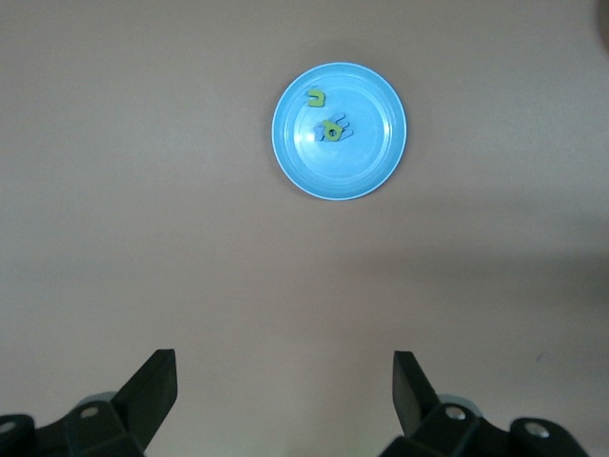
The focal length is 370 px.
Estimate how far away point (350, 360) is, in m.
0.634
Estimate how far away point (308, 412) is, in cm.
65.6
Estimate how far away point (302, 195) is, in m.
0.589
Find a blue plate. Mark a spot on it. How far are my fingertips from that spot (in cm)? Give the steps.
Where the fingertips would meet: at (284, 372), depth ≈ 16.4 cm
Blue plate: at (376, 152), depth ≈ 56.3 cm
Forward = object depth - fingertip depth = 56.3 - 16.4 = 39.9 cm
Right of the fingertips ≈ 11.5 cm
Down from the fingertips ≈ -18.4 cm
Straight-line distance = √(forward² + right² + down²) = √(39.9² + 11.5² + (-18.4)²) = 45.4 cm
